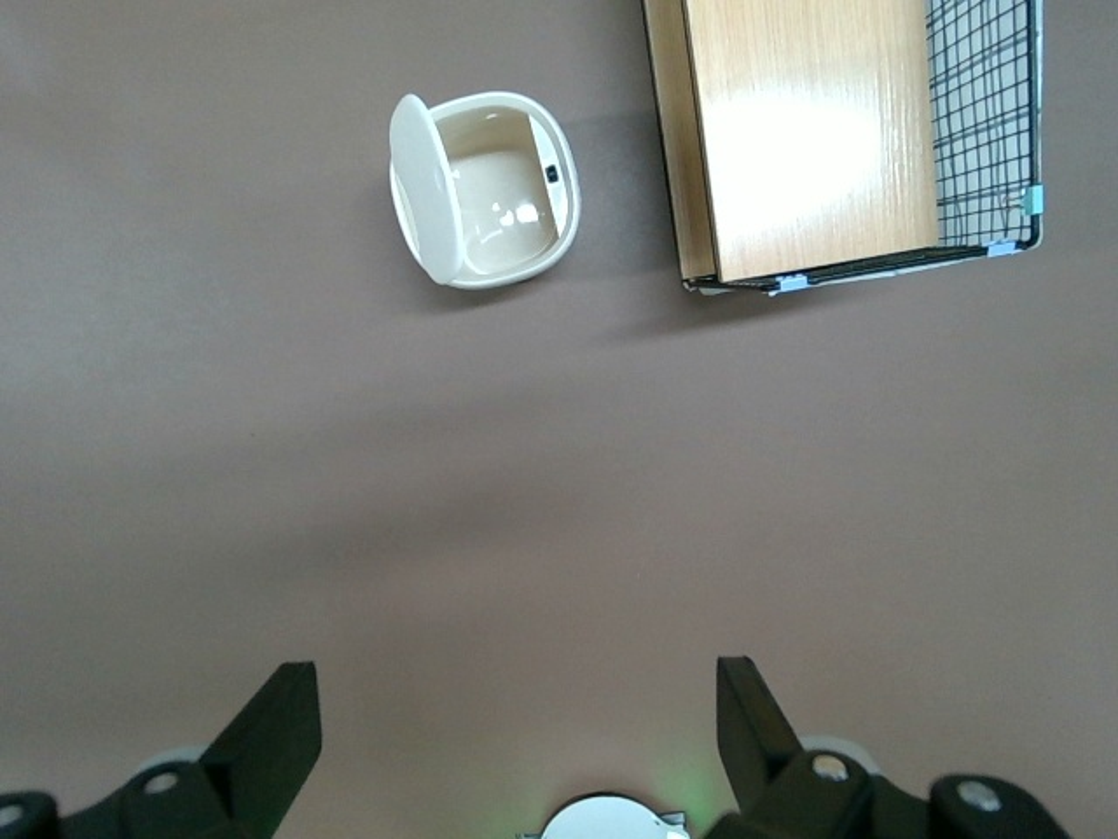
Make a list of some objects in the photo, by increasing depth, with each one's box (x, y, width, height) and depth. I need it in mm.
- black wire basket: [688, 0, 357, 294], 394 mm
- light wooden board: [685, 0, 253, 281], 446 mm
- light wooden board: [645, 0, 71, 280], 577 mm
- white trash bin: [390, 93, 190, 197], 602 mm

